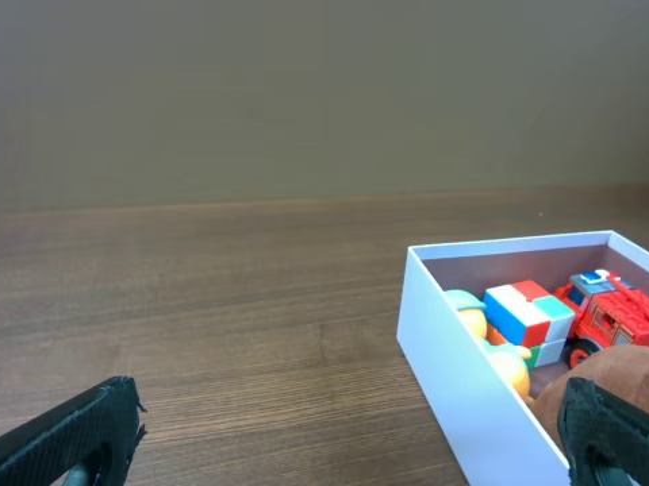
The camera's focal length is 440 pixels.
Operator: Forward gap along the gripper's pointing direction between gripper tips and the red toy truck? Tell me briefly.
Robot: 0.184 meters from the fingertips.
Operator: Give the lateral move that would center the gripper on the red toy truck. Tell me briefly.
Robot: Should be 0.192 meters right.
